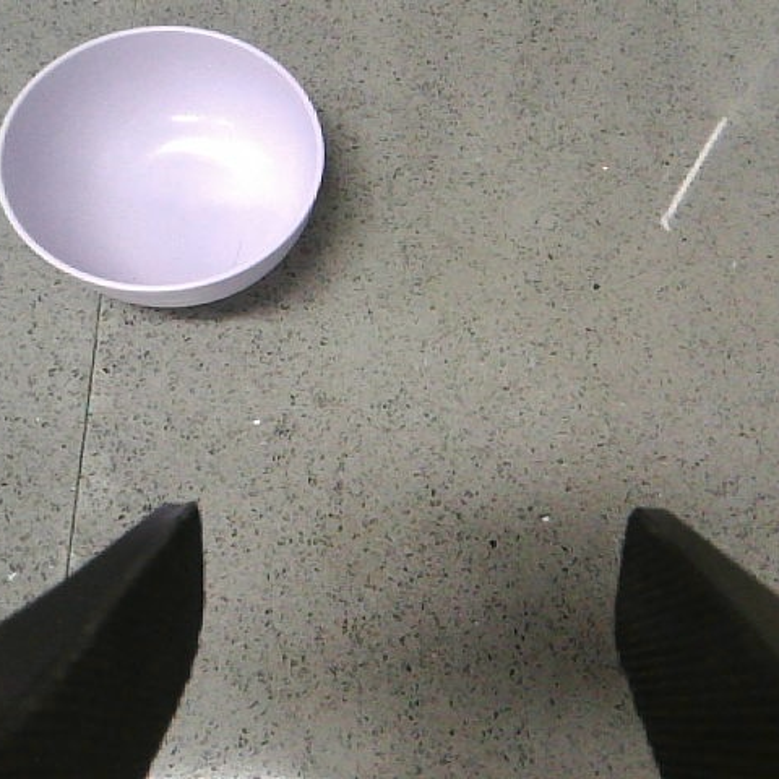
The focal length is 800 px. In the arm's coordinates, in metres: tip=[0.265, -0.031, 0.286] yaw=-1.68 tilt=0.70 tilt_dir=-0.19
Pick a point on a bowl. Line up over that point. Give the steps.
Bowl: at (161, 158)
Going straight down, the gripper lands at: (369, 612)
Error right in the picture ≈ -0.106 m
Error up in the picture ≈ 0.209 m
Picture right, in the arm's axes = (cos(yaw), sin(yaw)) = (cos(-1.68), sin(-1.68)) = (-0.109, -0.994)
Picture up, in the arm's axes = (-sin(yaw), cos(yaw)) = (0.994, -0.109)
Move = error right × picture right + error up × picture up = -0.106 × (-0.109, -0.994) + 0.209 × (0.994, -0.109) = (0.219, 0.083) m
New position = tip + move = (0.265, -0.031) + (0.219, 0.083) = (0.484, 0.052) m
Length of the move = √(0.219² + 0.083²) = 0.234 m
Lined up to begin with (within 0.02 m)? 0.234 ≥ 0.02, so no
